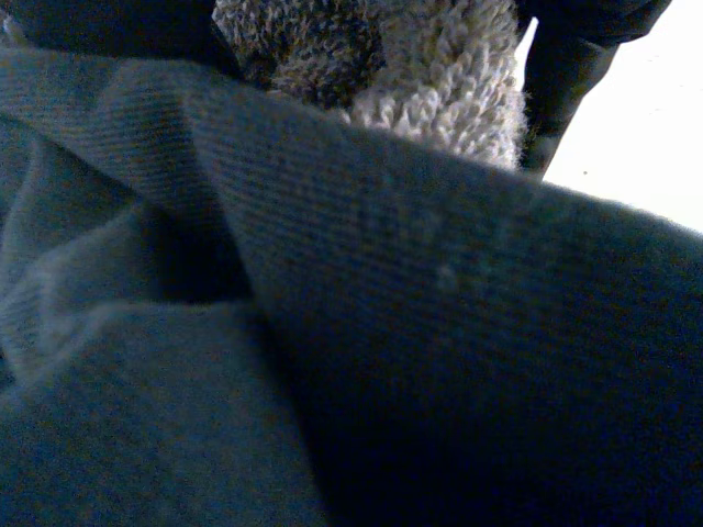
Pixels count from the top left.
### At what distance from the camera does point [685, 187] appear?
Approx. 495 millimetres.

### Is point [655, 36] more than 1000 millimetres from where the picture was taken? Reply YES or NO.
NO.

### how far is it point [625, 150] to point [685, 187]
Approx. 77 millimetres.

